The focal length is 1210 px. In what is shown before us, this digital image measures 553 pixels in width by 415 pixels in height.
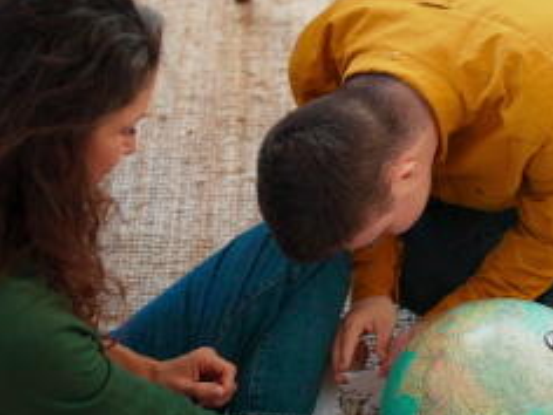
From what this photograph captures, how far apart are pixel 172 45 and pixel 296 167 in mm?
1281

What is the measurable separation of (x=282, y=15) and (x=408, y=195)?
1265 mm

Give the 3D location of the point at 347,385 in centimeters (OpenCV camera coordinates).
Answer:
(10, 26, 176)

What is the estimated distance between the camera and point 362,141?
145 centimetres

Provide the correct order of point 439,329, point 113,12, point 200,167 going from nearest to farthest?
point 113,12, point 439,329, point 200,167

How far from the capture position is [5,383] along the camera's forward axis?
1224mm

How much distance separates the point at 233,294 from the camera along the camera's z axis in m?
1.70

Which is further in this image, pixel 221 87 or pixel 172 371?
pixel 221 87

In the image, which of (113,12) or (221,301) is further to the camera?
(221,301)

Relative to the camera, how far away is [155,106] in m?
2.49

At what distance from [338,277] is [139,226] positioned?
0.63 metres

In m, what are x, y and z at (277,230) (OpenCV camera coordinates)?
(0.00, 0.03, 1.48)

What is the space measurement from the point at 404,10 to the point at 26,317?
71cm

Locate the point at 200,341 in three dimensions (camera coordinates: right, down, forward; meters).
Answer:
(-0.11, 0.19, 1.72)

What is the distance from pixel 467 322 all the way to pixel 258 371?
0.35 m

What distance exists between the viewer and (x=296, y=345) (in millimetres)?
1668

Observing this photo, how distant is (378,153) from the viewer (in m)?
1.47

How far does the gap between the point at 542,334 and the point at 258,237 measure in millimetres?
478

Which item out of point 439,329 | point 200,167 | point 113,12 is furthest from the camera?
point 200,167

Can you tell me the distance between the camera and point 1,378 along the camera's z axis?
4.02 ft

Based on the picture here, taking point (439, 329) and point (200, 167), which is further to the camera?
point (200, 167)

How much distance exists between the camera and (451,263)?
6.17ft

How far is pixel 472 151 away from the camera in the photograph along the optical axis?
5.39 feet
